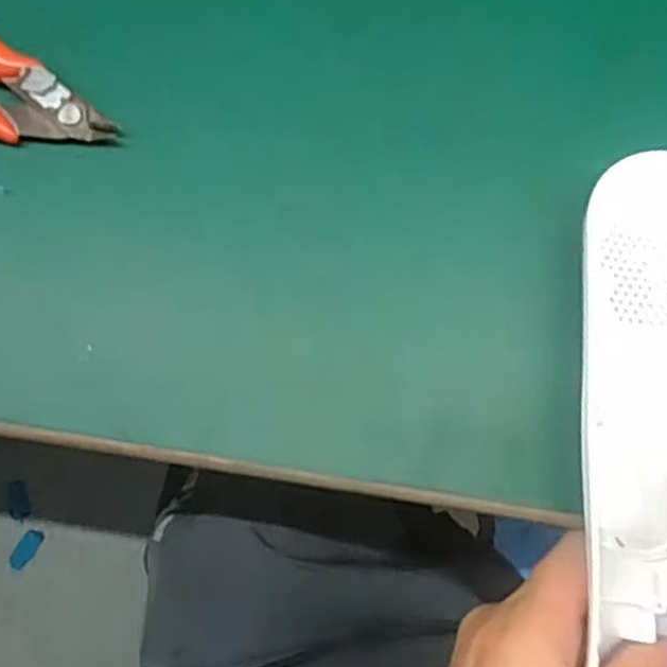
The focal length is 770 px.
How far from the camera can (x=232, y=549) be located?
0.43 metres

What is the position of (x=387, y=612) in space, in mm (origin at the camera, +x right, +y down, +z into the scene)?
(28, 151, 419)

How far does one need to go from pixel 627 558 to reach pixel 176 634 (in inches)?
10.67

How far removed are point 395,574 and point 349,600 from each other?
0.03m

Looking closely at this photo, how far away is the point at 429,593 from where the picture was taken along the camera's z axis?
424 millimetres

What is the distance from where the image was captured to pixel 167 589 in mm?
440

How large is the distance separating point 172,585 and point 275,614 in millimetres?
66

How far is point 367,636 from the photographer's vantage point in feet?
1.36

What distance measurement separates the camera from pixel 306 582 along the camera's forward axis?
1.384ft

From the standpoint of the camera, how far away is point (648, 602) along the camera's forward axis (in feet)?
0.80

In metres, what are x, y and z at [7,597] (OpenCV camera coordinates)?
(-0.441, 0.356, 1.002)

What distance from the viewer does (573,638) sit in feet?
0.79

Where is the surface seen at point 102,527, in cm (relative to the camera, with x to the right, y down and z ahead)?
(-29.2, 24.4, 94.4)

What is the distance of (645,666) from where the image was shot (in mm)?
234

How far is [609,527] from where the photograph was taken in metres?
0.25
